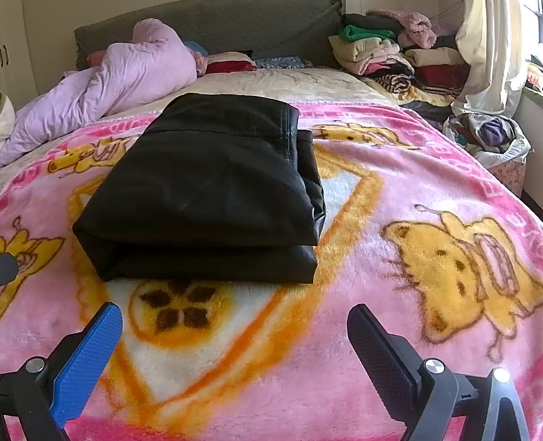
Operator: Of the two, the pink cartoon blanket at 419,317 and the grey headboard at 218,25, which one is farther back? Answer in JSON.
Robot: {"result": "grey headboard"}
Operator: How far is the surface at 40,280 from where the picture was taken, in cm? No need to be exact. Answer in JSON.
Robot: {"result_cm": 22}
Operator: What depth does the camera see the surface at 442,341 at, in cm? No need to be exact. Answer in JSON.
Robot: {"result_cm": 18}
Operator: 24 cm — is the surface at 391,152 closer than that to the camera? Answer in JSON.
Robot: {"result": false}
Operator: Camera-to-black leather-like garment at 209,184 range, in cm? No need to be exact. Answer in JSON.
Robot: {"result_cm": 22}
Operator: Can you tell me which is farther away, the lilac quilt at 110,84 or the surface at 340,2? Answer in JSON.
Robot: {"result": "surface at 340,2"}
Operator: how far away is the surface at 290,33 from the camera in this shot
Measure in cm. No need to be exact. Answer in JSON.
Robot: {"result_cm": 170}
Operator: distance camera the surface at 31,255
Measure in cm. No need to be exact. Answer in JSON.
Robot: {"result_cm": 26}
